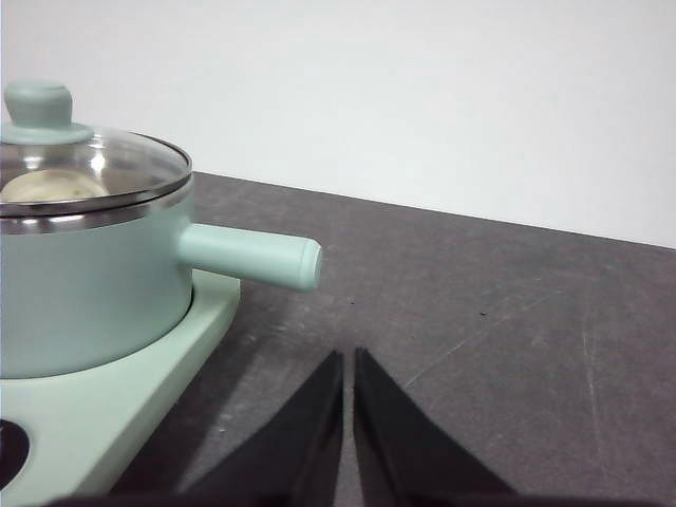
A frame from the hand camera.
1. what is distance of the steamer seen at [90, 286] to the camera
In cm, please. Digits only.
24.0
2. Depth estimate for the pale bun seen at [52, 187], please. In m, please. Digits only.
0.273
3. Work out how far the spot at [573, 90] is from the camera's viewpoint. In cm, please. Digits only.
63.0
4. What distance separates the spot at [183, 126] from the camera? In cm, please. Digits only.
75.0
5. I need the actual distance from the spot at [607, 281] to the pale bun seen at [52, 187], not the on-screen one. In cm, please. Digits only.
56.3
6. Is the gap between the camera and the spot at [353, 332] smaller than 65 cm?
Yes.
